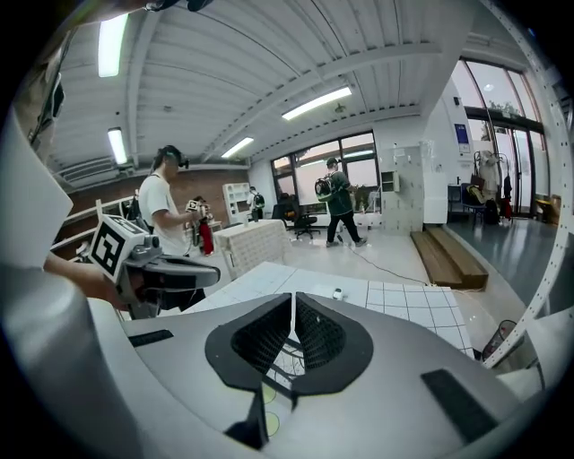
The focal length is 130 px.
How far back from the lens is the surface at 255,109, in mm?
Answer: 1993 millimetres
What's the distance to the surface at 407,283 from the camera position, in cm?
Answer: 128.2 centimetres
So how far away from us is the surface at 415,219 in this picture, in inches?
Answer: 89.3 inches
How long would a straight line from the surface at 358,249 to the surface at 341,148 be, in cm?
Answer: 286.5 centimetres
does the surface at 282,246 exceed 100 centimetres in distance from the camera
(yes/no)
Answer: yes
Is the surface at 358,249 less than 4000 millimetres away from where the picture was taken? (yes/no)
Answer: yes
